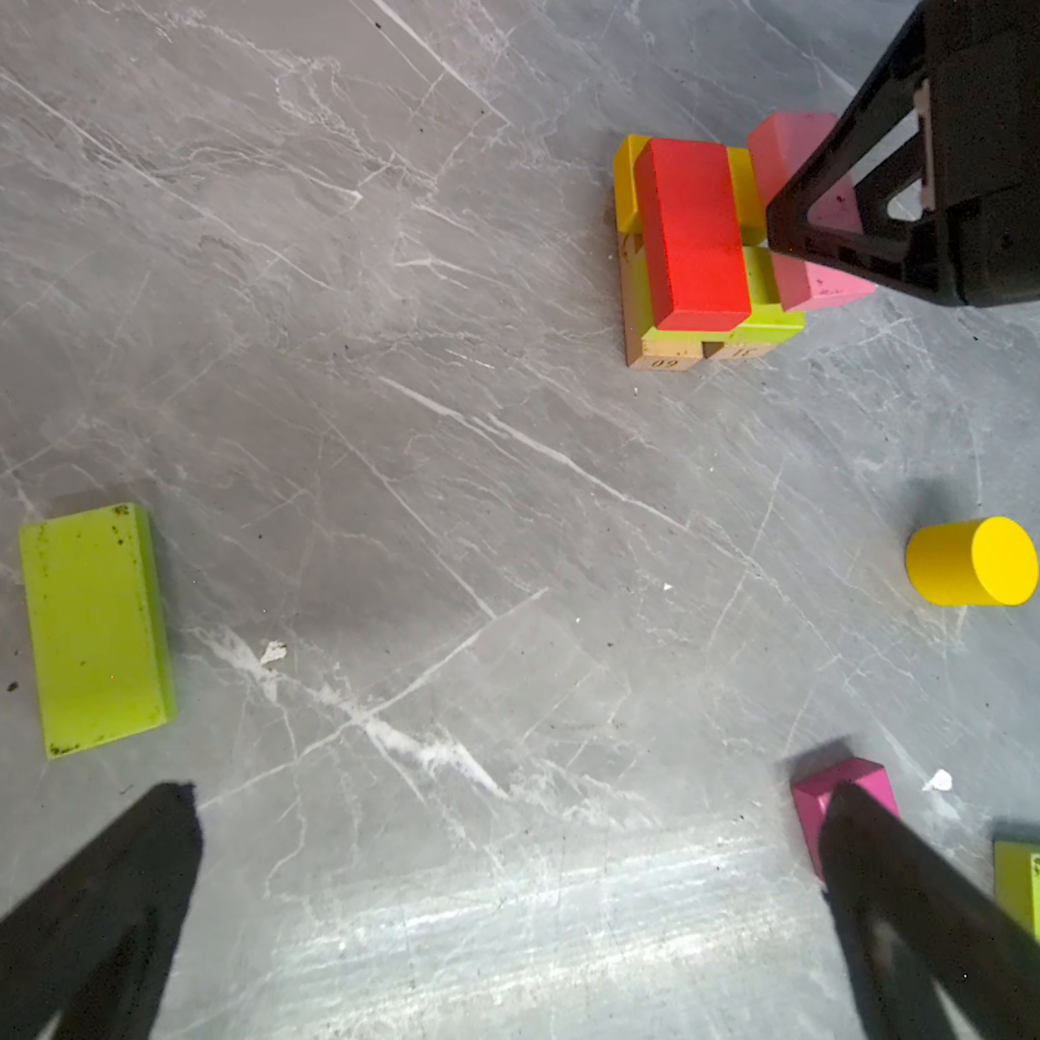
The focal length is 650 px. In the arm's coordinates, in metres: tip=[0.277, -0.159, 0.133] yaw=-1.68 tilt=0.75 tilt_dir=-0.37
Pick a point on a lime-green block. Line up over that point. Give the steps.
Lime-green block: at (92, 585)
Going straight down, the gripper lands at: (415, 720)
Gap right in the picture ~ -0.093 m
Gap up in the picture ~ 0.038 m
Picture right, in the arm's axes = (cos(yaw), sin(yaw)) = (cos(-1.68), sin(-1.68)) = (-0.109, -0.994)
Picture up, in the arm's axes = (-sin(yaw), cos(yaw)) = (0.994, -0.109)
Move = gap right * picture right + gap up * picture up = -0.093 * (-0.109, -0.994) + 0.038 * (0.994, -0.109) = (0.048, 0.088) m
Target = tip + move = (0.277, -0.159) + (0.048, 0.088) = (0.325, -0.071) m
Length of the move = sqrt(0.048**2 + 0.088**2) = 0.100 m
Lined up before the move (within 0.02 m)? 0.100 >= 0.02, so no
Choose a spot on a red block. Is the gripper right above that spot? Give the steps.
Red block: at (696, 279)
Going straight down, the gripper lands at: (415, 720)
Gap right in the picture ~ 0.083 m
Gap up in the picture ~ 0.130 m
Picture right, in the arm's axes = (cos(yaw), sin(yaw)) = (cos(-1.68), sin(-1.68)) = (-0.109, -0.994)
Picture up, in the arm's axes = (-sin(yaw), cos(yaw)) = (0.994, -0.109)
Move = gap right * picture right + gap up * picture up = 0.083 * (-0.109, -0.994) + 0.130 * (0.994, -0.109) = (0.120, -0.097) m
Target = tip + move = (0.277, -0.159) + (0.120, -0.097) = (0.397, -0.256) m
Length of the move = sqrt(0.120**2 + (-0.097)**2) = 0.154 m
Lined up (within 0.02 m)? 0.154 >= 0.02, so no
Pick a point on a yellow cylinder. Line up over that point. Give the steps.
Yellow cylinder: at (972, 564)
Going straight down, the gripper lands at: (415, 720)
Gap right in the picture ~ 0.196 m
Gap up in the picture ~ 0.046 m
Picture right, in the arm's axes = (cos(yaw), sin(yaw)) = (cos(-1.68), sin(-1.68)) = (-0.109, -0.994)
Picture up, in the arm's axes = (-sin(yaw), cos(yaw)) = (0.994, -0.109)
Move = gap right * picture right + gap up * picture up = 0.196 * (-0.109, -0.994) + 0.046 * (0.994, -0.109) = (0.024, -0.200) m
Target = tip + move = (0.277, -0.159) + (0.024, -0.200) = (0.301, -0.359) m
Length of the move = sqrt(0.024**2 + (-0.200)**2) = 0.201 m
Lined up before the move (within 0.02 m)? 0.201 >= 0.02, so no
